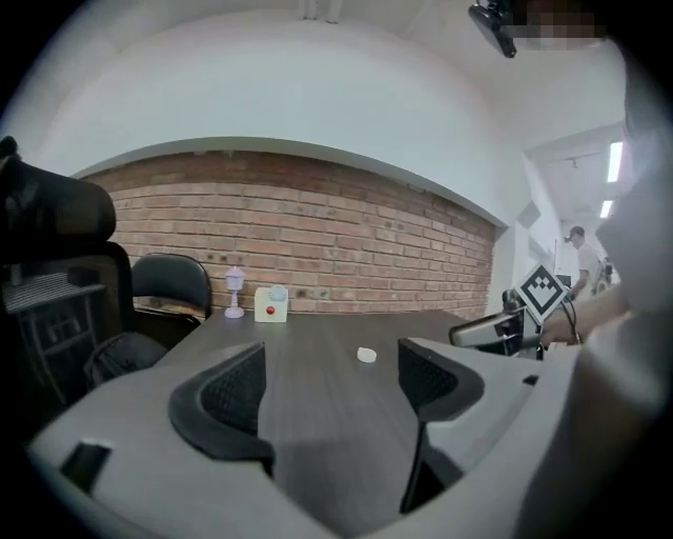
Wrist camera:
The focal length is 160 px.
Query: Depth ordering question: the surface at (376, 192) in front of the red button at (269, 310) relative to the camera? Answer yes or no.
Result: no
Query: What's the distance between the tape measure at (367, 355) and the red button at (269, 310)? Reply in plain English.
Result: Around 35.0 cm.
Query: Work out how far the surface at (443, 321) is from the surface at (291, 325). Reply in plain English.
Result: Estimated: 71.6 cm.
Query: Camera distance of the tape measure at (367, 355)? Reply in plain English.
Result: Roughly 38.9 cm from the viewpoint.
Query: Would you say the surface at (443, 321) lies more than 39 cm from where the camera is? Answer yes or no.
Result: yes
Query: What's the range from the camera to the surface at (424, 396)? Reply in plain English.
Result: Maybe 5.6 cm.
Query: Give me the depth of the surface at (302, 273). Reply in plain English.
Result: It's about 66.5 cm away.
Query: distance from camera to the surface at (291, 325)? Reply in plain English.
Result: Somewhere near 54.1 cm.
